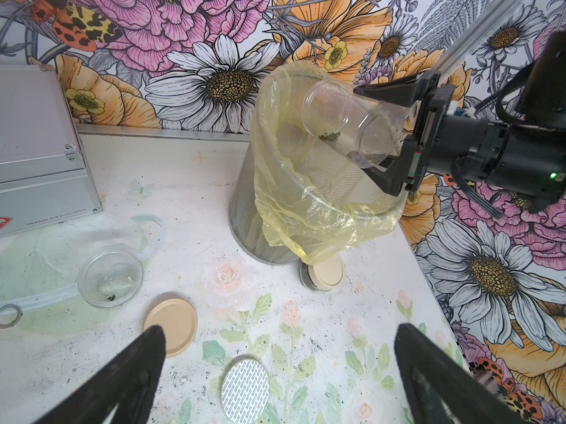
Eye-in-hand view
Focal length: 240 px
Query: How long would a straight line from the spot at (263, 287) to the spot at (460, 313) be, in centimetres? Tell me briefly.
Result: Approximately 60.9 cm.
Query: Which is closer to where the photo was taken from, the spot at (183, 328) or the spot at (460, 313)? Tell me briefly.
Result: Closer: the spot at (183, 328)
Query: Compute the depth of the spot at (263, 287) in camera coordinates. Give it in centimetres. Tell me briefly.
Result: I'd say 49.0 cm.
